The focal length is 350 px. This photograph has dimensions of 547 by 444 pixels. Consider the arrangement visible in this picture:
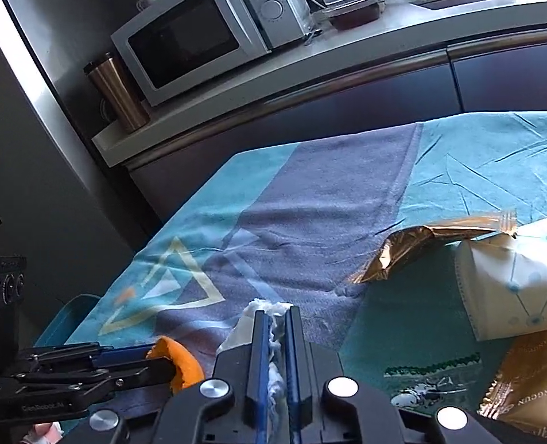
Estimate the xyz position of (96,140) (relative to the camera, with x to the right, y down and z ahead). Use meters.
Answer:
(-0.414, -0.194, 0.736)

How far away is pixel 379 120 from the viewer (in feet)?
1.941

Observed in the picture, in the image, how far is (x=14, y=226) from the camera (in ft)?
2.814

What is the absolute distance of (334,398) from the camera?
0.073 metres

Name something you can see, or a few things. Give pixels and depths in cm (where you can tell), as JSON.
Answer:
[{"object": "dark counter", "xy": [529, 66], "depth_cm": 45.1}, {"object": "peel", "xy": [182, 362], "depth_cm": 21.2}, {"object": "microwave", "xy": [208, 32], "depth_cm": 72.2}, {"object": "tipped paper cup", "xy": [540, 284], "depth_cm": 11.9}, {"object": "clear green-edged wrapper", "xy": [431, 370]}, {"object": "crumpled white tissue", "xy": [265, 309]}]

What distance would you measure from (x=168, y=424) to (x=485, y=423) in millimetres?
70

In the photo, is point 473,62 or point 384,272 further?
point 473,62

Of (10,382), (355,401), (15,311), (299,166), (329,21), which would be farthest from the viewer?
(329,21)

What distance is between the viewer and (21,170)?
0.716 meters

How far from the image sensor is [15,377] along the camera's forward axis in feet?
0.519

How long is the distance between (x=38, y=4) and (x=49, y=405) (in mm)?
928

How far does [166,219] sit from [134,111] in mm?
279

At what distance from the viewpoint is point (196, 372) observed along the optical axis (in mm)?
210

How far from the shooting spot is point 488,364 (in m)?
0.138

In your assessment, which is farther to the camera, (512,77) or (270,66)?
(270,66)

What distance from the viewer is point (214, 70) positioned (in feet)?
2.555

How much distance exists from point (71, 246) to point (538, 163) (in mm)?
998

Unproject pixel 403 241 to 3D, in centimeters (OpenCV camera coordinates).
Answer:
(7.0, 1.0, 18.1)
